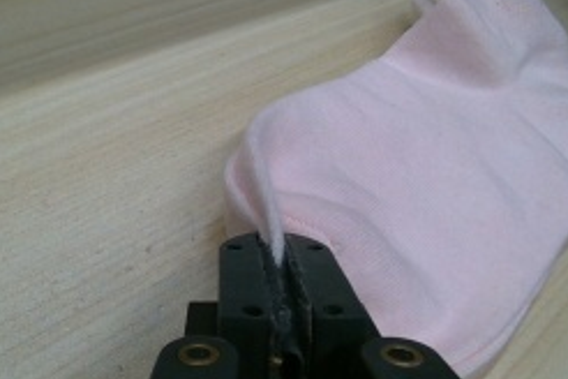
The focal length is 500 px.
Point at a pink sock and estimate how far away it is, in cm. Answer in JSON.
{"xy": [439, 162], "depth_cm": 14.1}
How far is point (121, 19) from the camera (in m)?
0.157
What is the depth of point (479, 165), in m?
0.147
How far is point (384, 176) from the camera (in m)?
0.129
